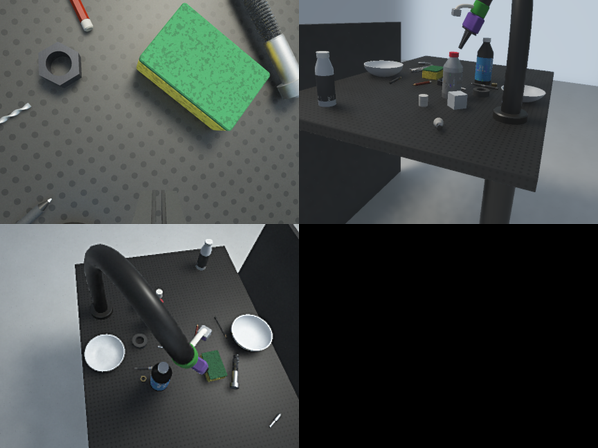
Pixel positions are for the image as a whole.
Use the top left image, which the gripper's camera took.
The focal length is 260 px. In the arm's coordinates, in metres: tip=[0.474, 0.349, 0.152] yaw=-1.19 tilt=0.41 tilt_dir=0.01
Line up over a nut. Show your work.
Nut: at (55, 53)
Going straight down, the gripper lands at: (137, 161)
Gap right in the image ≈ -0.071 m
Gap up in the image ≈ 0.095 m
Image right, in the arm's axes = (cos(yaw), sin(yaw)) = (cos(-1.19), sin(-1.19)) = (0.372, -0.928)
Image up, in the arm's axes = (-sin(yaw), cos(yaw)) = (0.928, 0.372)
Move = gap right * image right + gap up * image up = -0.071 * (0.372, -0.928) + 0.095 * (0.928, 0.372) = (0.062, 0.101) m
New position = tip + move = (0.474, 0.349) + (0.062, 0.101) = (0.536, 0.450) m
Length of the move = sqrt(0.062^2 + 0.101^2) = 0.119 m
Lined up before moving (within 0.02 m)? 0.119 >= 0.02, so no
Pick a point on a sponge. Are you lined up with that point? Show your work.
Sponge: at (202, 69)
Going straight down, the gripper lands at: (137, 161)
Gap right in the image ≈ 0.051 m
Gap up in the image ≈ 0.079 m
Image right, in the arm's axes = (cos(yaw), sin(yaw)) = (cos(-1.19), sin(-1.19)) = (0.372, -0.928)
Image up, in the arm's axes = (-sin(yaw), cos(yaw)) = (0.928, 0.372)
Move = gap right * image right + gap up * image up = 0.051 * (0.372, -0.928) + 0.079 * (0.928, 0.372) = (0.092, -0.018) m
New position = tip + move = (0.474, 0.349) + (0.092, -0.018) = (0.566, 0.331) m
Length of the move = sqrt(0.092^2 + (-0.018)^2) = 0.094 m
Lined up (within 0.02 m)? 0.094 >= 0.02, so no
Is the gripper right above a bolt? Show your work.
Bolt: at (279, 52)
Going straight down, the gripper lands at: (137, 161)
Gap right in the image ≈ 0.130 m
Gap up in the image ≈ 0.100 m
Image right, in the arm's axes = (cos(yaw), sin(yaw)) = (cos(-1.19), sin(-1.19)) = (0.372, -0.928)
Image up, in the arm's axes = (-sin(yaw), cos(yaw)) = (0.928, 0.372)
Move = gap right * image right + gap up * image up = 0.130 * (0.372, -0.928) + 0.100 * (0.928, 0.372) = (0.141, -0.083) m
New position = tip + move = (0.474, 0.349) + (0.141, -0.083) = (0.615, 0.266) m
Length of the move = sqrt(0.141^2 + (-0.083)^2) = 0.164 m
Lined up (within 0.02 m)? 0.164 >= 0.02, so no
